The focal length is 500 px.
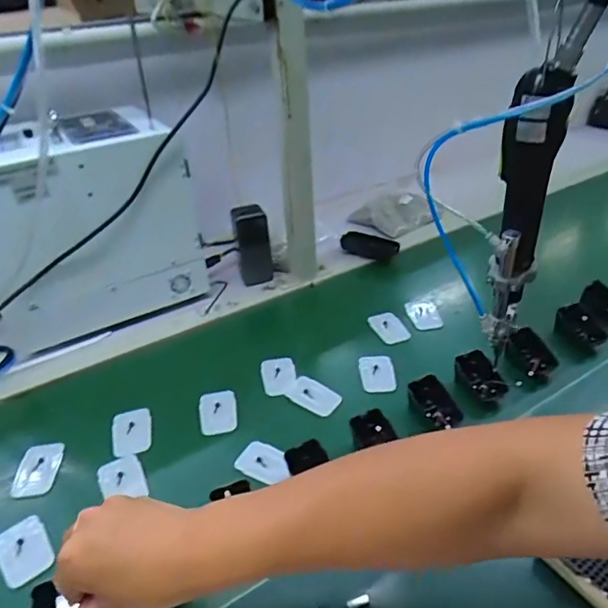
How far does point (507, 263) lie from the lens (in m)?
0.473

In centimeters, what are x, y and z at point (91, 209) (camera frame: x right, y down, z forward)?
(-28.7, -12.8, 67.8)

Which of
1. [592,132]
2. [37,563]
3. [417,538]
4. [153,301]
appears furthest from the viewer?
[592,132]

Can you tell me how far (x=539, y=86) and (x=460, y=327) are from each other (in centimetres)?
41.9

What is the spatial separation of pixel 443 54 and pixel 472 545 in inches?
43.01

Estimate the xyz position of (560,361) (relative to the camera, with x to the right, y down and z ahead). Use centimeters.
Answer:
(34.2, 7.7, 67.0)

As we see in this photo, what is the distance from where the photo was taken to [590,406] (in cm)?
67.9

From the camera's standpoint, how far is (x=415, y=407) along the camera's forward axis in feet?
2.005

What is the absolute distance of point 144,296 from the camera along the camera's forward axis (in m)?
0.793

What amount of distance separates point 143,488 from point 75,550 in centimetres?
21.2

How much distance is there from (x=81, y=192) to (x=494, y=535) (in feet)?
2.011

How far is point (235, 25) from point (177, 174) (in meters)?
0.221

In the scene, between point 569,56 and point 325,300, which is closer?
point 569,56

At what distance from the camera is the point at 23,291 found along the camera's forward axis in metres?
0.703

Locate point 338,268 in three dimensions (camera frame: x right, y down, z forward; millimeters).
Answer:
(63, -64, 913)

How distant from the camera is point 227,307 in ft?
2.713

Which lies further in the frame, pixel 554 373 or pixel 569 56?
pixel 554 373

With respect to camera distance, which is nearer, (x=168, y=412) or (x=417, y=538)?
(x=417, y=538)

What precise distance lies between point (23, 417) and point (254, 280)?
413 mm

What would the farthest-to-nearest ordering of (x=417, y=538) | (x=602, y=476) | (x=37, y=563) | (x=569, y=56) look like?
(x=37, y=563)
(x=569, y=56)
(x=417, y=538)
(x=602, y=476)

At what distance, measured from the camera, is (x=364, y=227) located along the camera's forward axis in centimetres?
104.2

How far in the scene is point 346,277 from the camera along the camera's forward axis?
0.900 m

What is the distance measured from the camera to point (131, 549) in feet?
1.141
